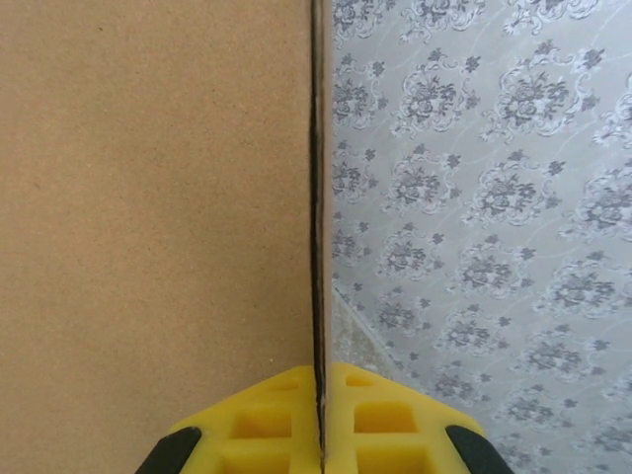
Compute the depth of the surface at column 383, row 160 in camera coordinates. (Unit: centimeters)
41.1
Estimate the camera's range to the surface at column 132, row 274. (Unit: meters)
0.113
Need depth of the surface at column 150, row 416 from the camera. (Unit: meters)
0.128
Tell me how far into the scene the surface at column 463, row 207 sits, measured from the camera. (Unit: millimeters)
389
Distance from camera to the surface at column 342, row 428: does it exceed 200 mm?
No
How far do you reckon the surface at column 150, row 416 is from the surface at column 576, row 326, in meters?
0.404
